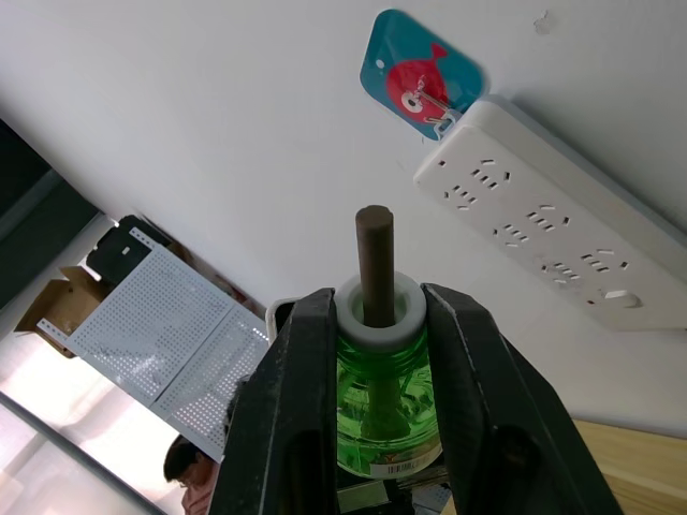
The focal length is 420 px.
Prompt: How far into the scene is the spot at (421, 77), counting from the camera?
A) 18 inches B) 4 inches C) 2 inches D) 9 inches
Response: D

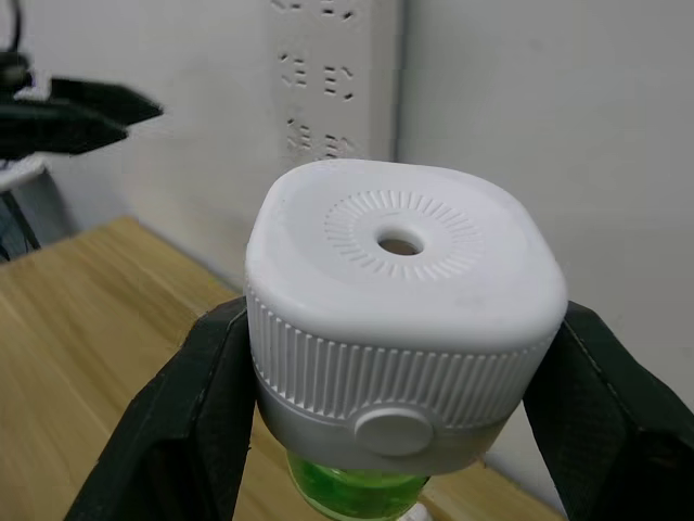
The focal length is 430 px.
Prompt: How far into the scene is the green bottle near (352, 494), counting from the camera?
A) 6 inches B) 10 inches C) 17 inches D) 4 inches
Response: D

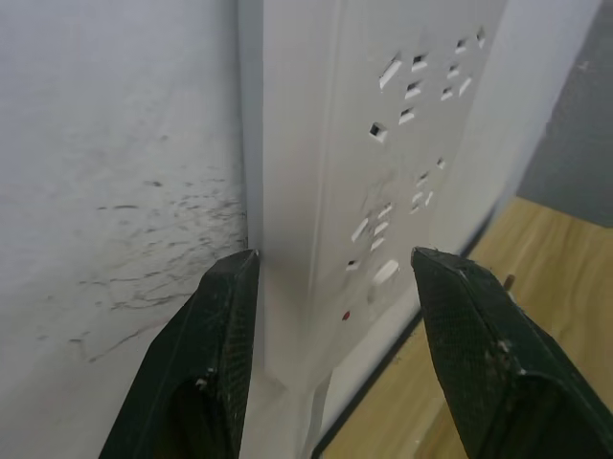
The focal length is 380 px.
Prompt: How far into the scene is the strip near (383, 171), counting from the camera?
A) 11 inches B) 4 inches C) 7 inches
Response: B

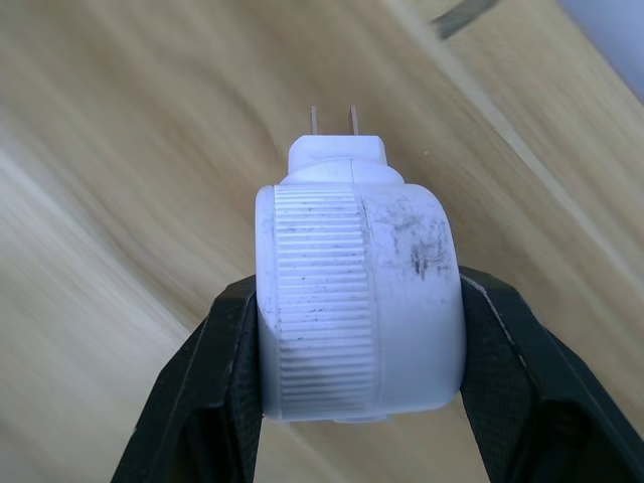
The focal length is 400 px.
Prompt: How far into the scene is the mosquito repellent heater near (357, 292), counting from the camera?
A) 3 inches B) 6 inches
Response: A

